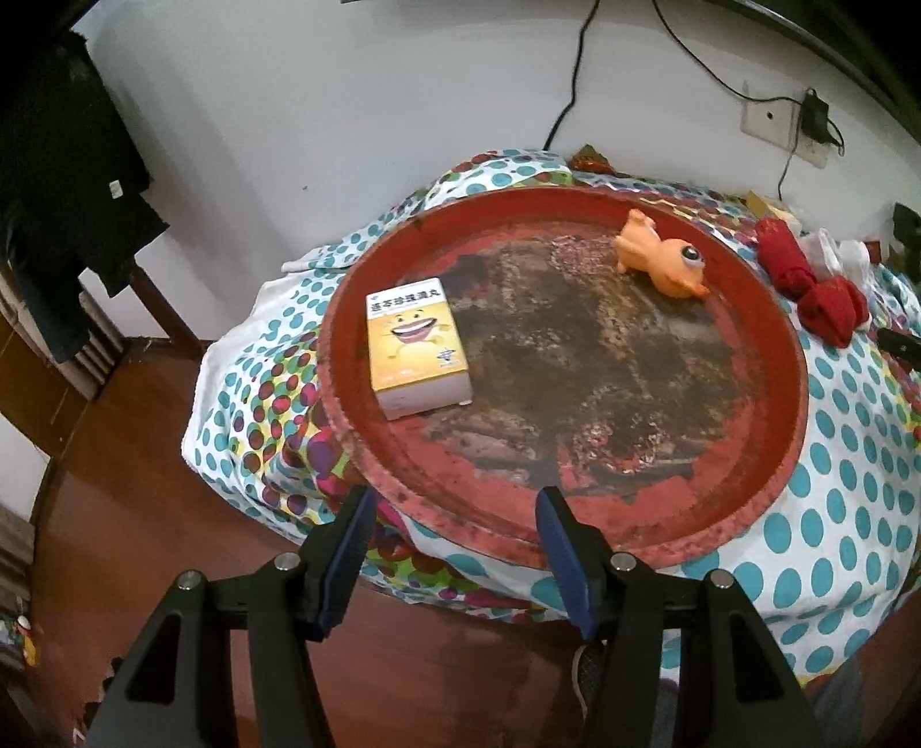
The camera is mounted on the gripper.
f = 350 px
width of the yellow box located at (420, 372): 5.0cm.
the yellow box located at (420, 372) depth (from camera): 18.1cm.
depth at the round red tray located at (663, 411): 17.8cm.
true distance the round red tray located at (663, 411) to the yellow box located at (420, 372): 13.9cm.
